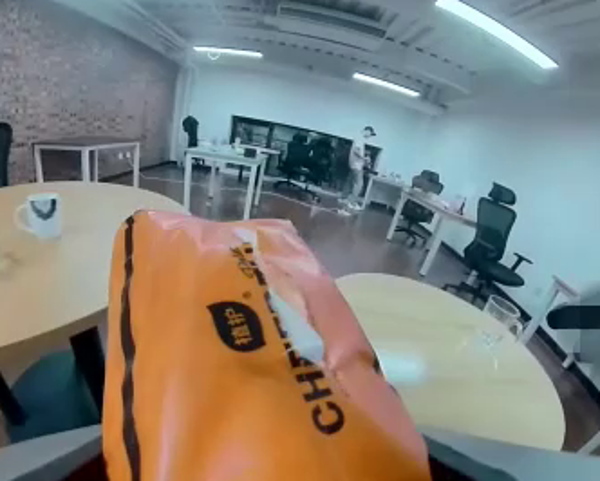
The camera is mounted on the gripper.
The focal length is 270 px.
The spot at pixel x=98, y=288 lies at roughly 0.37 meters from the camera.
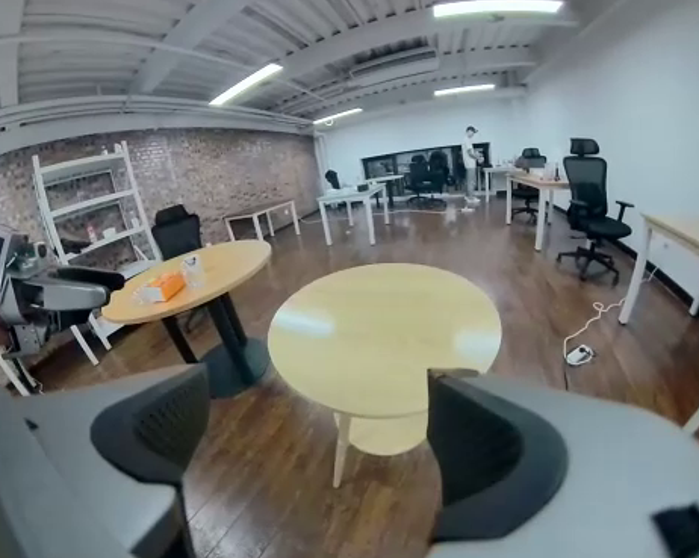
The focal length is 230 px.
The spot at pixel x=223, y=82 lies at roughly 2.46 meters from the camera.
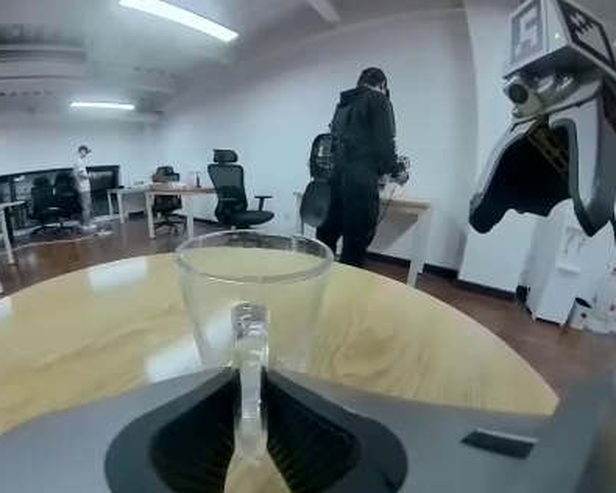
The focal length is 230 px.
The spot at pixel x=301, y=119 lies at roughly 2.73 meters from the camera.
